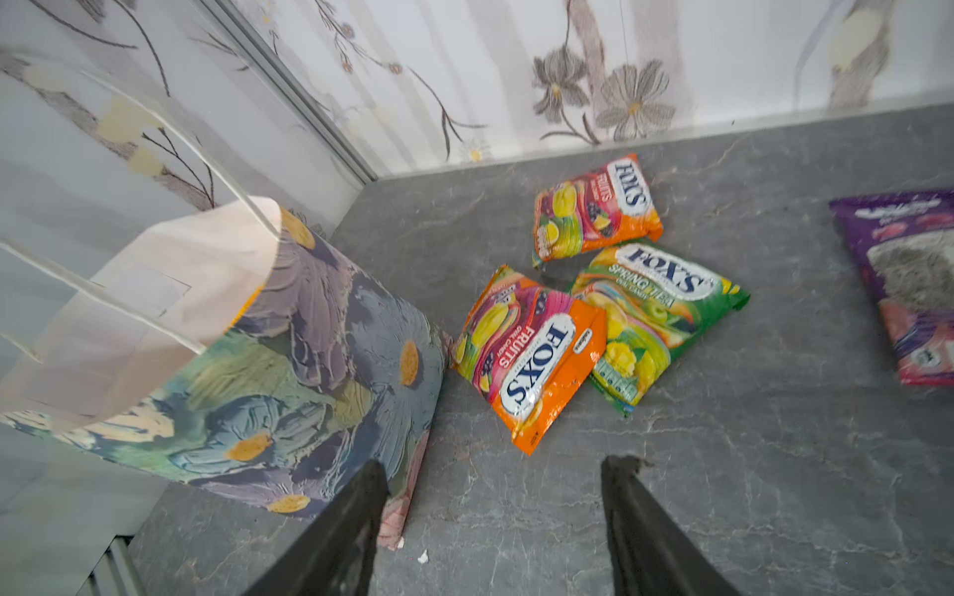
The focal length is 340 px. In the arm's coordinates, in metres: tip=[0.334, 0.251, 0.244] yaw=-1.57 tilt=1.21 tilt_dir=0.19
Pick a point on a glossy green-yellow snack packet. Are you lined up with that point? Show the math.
Glossy green-yellow snack packet: at (664, 299)
Going straight down, the gripper lands at: (621, 554)
Gap right in the picture ≈ 0.084 m
Gap up in the picture ≈ 0.168 m
Picture right, in the arm's axes = (cos(yaw), sin(yaw)) = (cos(-1.57), sin(-1.57)) = (0.001, -1.000)
Picture up, in the arm's axes = (-sin(yaw), cos(yaw)) = (1.000, 0.001)
Move = gap right × picture right + gap up × picture up = 0.084 × (0.001, -1.000) + 0.168 × (1.000, 0.001) = (0.168, -0.084) m
Target = tip + move = (0.334, 0.251) + (0.168, -0.084) = (0.502, 0.167) m
Length of the move = √(0.168² + (-0.084)²) = 0.188 m
Lined up (within 0.02 m)? 0.188 ≥ 0.02, so no
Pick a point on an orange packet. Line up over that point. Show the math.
Orange packet: at (531, 342)
Going straight down, the gripper lands at: (621, 554)
Gap right in the picture ≈ -0.038 m
Gap up in the picture ≈ 0.152 m
Picture right, in the arm's axes = (cos(yaw), sin(yaw)) = (cos(-1.57), sin(-1.57)) = (0.001, -1.000)
Picture up, in the arm's axes = (-sin(yaw), cos(yaw)) = (1.000, 0.001)
Move = gap right × picture right + gap up × picture up = -0.038 × (0.001, -1.000) + 0.152 × (1.000, 0.001) = (0.152, 0.038) m
Target = tip + move = (0.334, 0.251) + (0.152, 0.038) = (0.486, 0.289) m
Length of the move = √(0.152² + 0.038²) = 0.157 m
Lined up before the move (within 0.02 m)? 0.157 ≥ 0.02, so no
